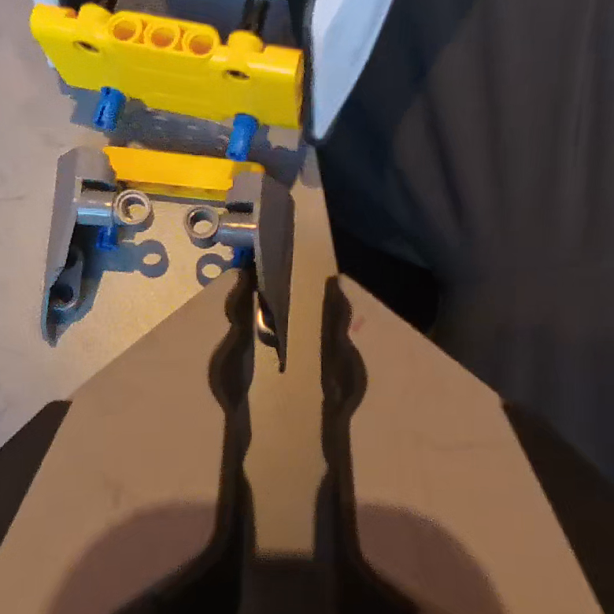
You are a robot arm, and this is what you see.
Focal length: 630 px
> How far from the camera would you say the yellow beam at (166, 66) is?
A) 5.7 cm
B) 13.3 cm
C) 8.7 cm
B) 13.3 cm
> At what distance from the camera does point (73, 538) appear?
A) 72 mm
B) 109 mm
A) 72 mm
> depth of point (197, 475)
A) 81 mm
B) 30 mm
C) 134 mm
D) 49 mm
A) 81 mm
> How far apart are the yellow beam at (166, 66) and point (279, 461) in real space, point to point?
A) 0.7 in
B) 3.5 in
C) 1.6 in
B) 3.5 in
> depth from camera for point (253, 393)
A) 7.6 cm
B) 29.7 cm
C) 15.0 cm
C) 15.0 cm
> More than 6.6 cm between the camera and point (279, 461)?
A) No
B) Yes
B) Yes
